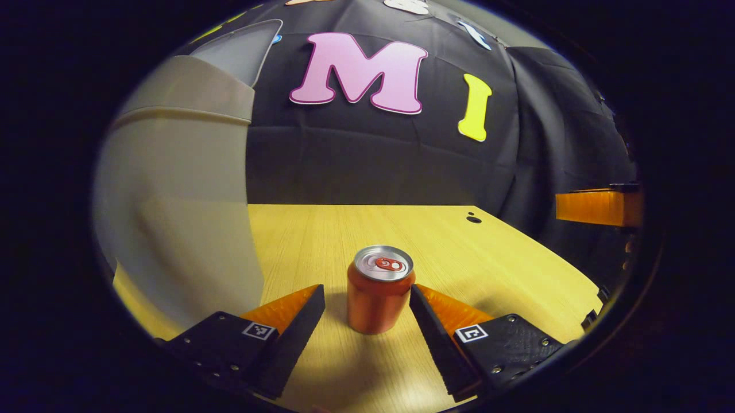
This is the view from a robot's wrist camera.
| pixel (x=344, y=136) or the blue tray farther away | Not in frame. |
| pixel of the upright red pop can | (x=379, y=289) |
